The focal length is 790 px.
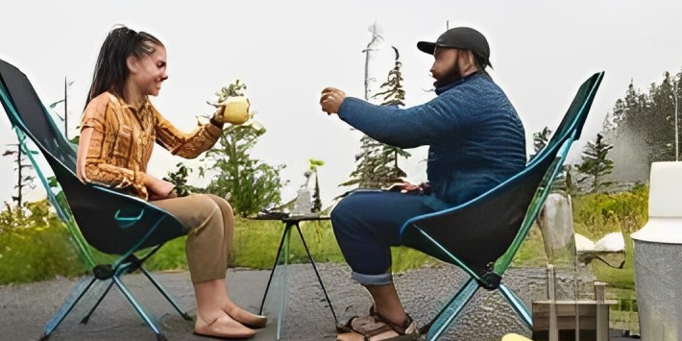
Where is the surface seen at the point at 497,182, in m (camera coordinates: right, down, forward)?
(0.55, 0.04, 2.75)

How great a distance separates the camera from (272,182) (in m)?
2.98

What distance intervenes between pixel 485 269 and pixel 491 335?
264 mm

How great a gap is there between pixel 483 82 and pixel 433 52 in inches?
8.8

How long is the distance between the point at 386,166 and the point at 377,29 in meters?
0.55

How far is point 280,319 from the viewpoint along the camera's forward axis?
2922mm

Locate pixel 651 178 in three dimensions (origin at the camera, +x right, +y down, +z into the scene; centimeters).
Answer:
(105, 3, 266)

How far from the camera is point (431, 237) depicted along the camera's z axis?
9.06 ft

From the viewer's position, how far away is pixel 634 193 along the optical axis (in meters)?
3.21

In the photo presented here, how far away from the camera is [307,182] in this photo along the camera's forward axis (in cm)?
300

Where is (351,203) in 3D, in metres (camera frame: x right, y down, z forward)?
(0.04, 0.12, 2.84)

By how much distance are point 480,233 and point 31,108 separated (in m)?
1.70

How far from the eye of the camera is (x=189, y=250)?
112 inches

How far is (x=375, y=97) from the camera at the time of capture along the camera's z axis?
9.75ft

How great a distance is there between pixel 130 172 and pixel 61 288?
0.53m

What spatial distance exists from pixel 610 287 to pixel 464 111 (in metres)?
1.02

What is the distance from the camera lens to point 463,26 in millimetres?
2961

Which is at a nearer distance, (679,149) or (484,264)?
(484,264)

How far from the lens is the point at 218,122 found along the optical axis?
2953 mm
